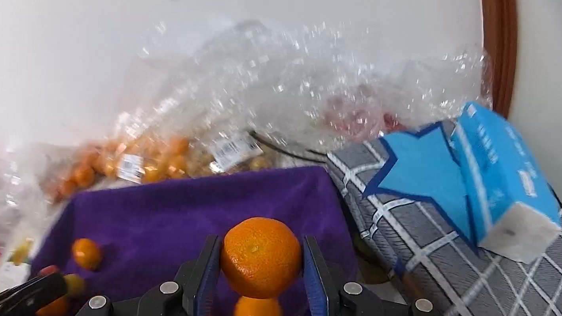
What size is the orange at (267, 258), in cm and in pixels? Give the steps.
Physical span ≈ 3.7 cm
Edge pixels: (221, 251), (300, 264)
Apparent span = √((300 - 221)² + (264 - 251)²) = 80 px
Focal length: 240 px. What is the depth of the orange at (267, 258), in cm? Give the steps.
Depth = focal length × physical span / apparent span = 240 × 3.7 / 80 = 11.1 cm
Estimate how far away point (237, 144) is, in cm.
28.2
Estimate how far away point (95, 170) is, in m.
0.353
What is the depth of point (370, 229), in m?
0.170
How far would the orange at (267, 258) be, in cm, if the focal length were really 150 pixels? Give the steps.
Depth = focal length × physical span / apparent span = 150 × 3.7 / 80 = 6.9 cm
